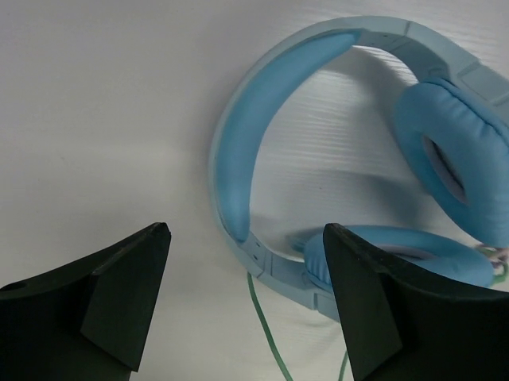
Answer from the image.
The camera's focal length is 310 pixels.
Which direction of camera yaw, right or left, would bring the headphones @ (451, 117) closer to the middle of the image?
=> right
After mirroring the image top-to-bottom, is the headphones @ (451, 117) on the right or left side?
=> right
